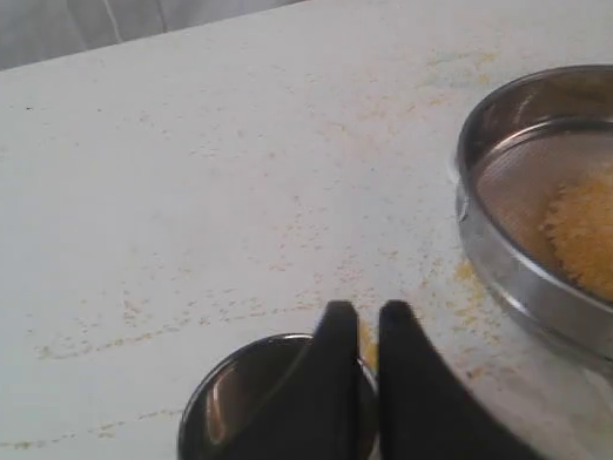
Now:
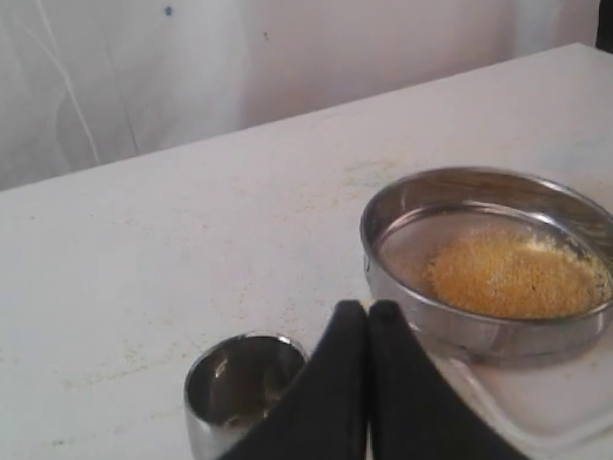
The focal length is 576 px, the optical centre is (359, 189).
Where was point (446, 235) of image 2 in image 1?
[570, 166]
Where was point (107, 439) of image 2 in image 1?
[90, 444]
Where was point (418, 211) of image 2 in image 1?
[535, 128]
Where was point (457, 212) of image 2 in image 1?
[587, 133]
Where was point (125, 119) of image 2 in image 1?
out of view
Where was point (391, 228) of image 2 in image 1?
[495, 150]
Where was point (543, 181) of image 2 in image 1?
out of view
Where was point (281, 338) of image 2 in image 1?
hidden
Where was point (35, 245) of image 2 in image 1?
[29, 146]
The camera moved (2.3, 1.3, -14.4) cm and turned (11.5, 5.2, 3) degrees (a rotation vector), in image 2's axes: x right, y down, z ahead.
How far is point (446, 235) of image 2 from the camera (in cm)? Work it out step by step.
In image 1: (570, 166)
Lens distortion: small
Without the rotation = (570, 166) rotated by (-11.5, -5.2, -3) degrees = (516, 272)
Parallax in x = 516 - 446 = 70 px
Pixels from centre = 516 - 359 = 157 px
Depth = (focal length * move right - pixels from centre * move ahead) / parallax = (576 * 2.3 - 157 * (-14.4)) / 70 = (1324.8 - (-2260.8)) / 70 = 3585.6 / 70 = 51.2 cm
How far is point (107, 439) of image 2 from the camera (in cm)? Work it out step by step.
In image 1: (90, 444)
Lens distortion: small
Without the rotation = (90, 444) rotated by (-11.5, -5.2, -3) degrees = (3, 636)
Parallax in y = 636 - 439 = 197 px
Pixels from centre = 636 - 189 = 447 px
Depth = (focal length * move down - pixels from centre * move ahead) / parallax = (576 * 1.3 - 447 * (-14.4)) / 197 = (748.8 - (-6436.8)) / 197 = 7185.6 / 197 = 36.5 cm
